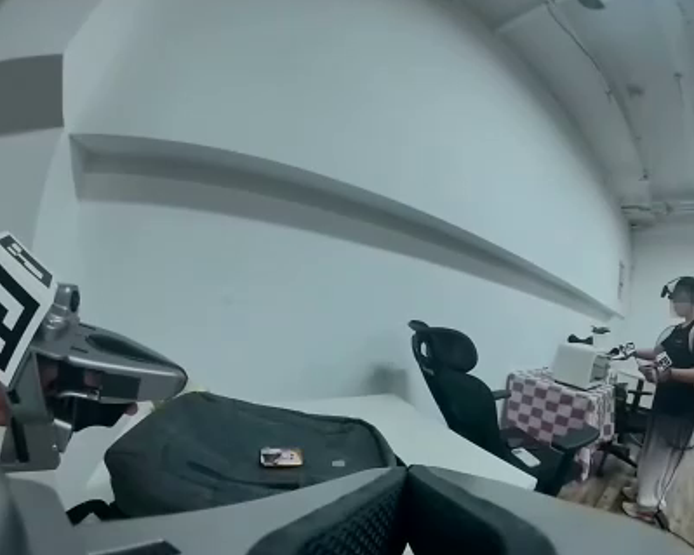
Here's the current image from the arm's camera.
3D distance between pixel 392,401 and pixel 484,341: 88 centimetres.
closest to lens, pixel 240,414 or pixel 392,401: Pixel 240,414.
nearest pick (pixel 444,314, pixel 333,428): Pixel 333,428.
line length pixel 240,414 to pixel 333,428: 19 centimetres.
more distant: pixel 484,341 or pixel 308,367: Pixel 484,341.
